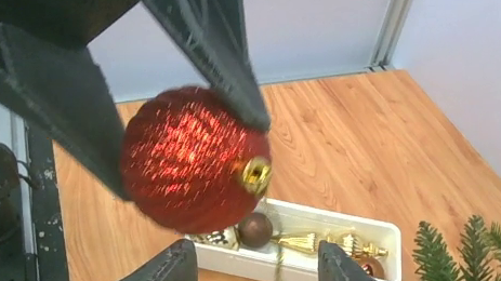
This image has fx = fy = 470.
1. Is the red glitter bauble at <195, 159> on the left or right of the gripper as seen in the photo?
left
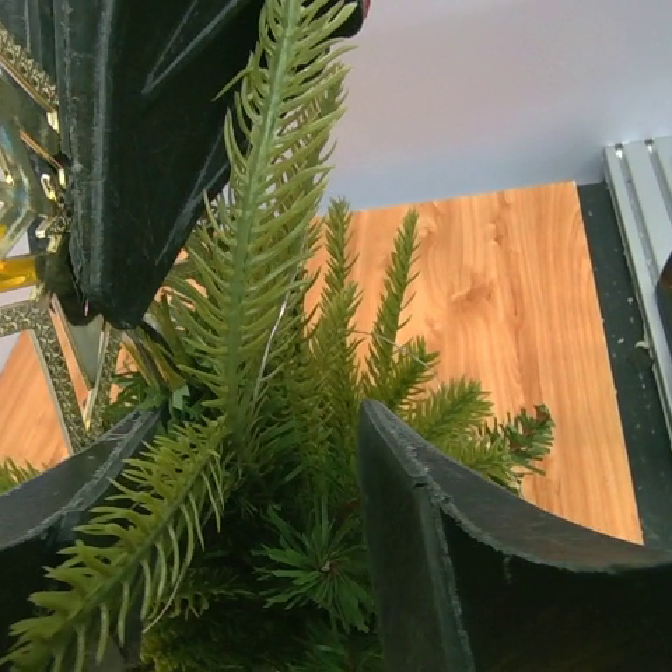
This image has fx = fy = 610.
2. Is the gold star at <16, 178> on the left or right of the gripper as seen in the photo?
left
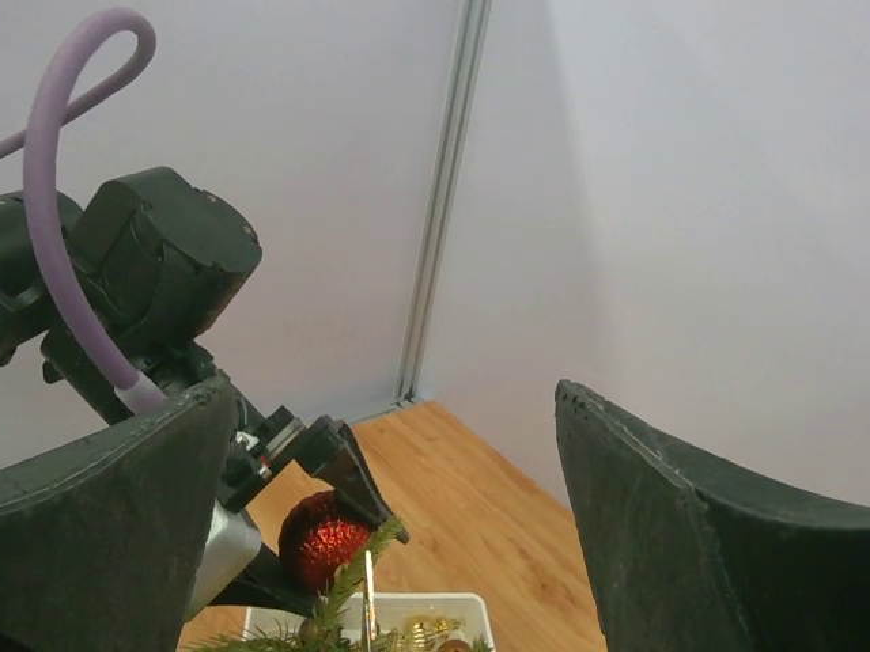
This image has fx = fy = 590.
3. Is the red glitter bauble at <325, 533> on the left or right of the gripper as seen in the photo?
left
